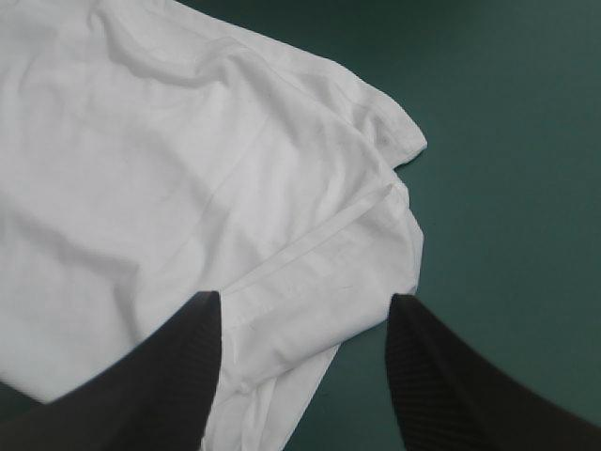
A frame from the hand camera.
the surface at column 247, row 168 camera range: 0.375 m
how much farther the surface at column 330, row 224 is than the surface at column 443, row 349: 0.259 m
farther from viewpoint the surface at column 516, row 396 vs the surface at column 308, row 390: the surface at column 308, row 390
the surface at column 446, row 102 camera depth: 0.410 m
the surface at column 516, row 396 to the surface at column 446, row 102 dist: 0.368 m
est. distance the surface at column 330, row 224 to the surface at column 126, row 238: 0.153 m
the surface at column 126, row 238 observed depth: 0.349 m
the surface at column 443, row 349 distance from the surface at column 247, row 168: 0.299 m
